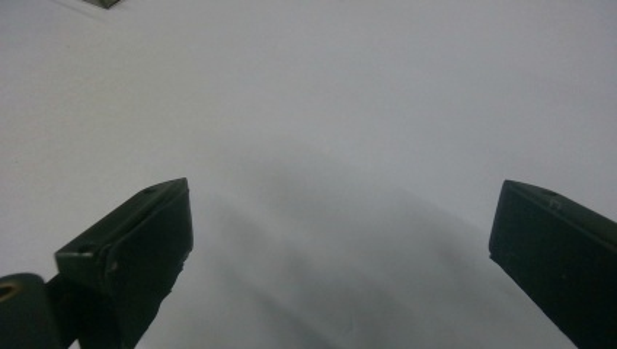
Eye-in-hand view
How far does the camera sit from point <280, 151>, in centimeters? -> Roughly 16.9 cm.
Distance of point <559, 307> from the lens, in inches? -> Around 2.8 in.
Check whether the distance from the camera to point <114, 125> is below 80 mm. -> no
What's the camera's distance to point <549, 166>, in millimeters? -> Roughly 165 mm.
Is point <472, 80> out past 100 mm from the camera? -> yes
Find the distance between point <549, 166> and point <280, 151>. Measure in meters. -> About 0.143 m.
